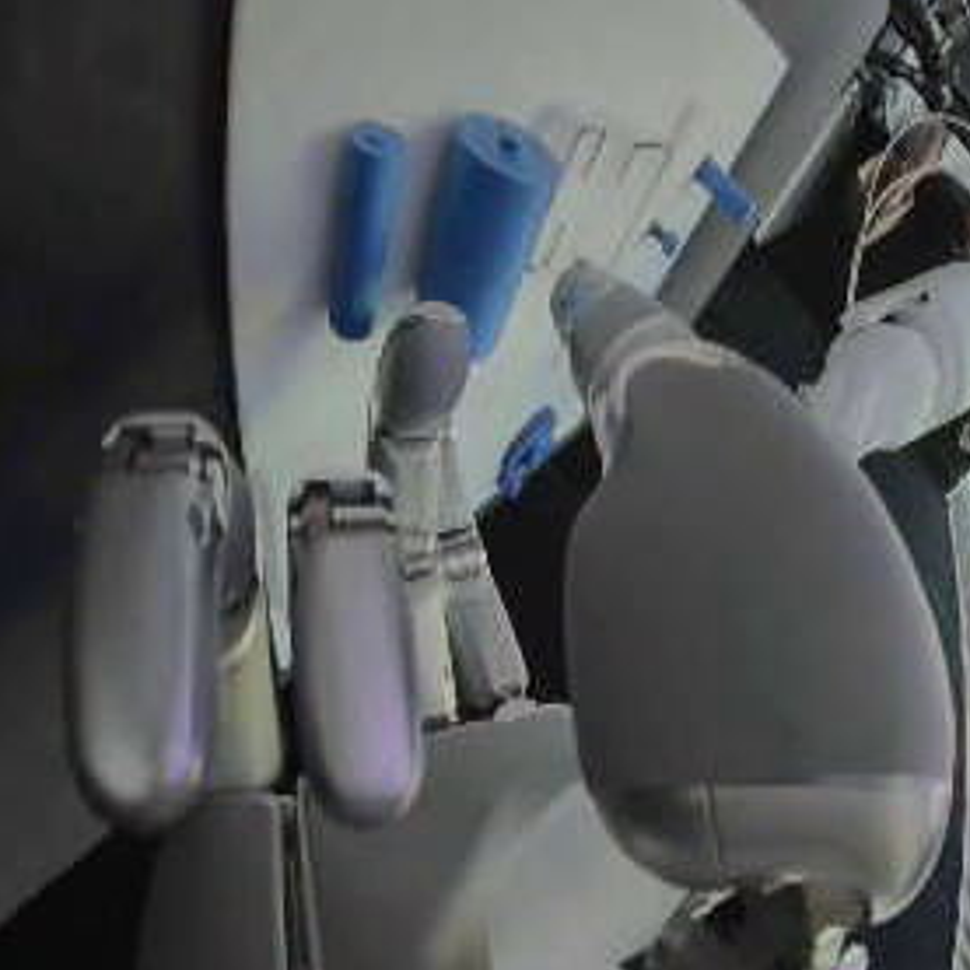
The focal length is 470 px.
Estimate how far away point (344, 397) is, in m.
0.171
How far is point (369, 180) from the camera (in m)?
0.100
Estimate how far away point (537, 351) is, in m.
0.301
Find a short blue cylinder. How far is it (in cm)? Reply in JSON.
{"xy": [499, 180], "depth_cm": 11.9}
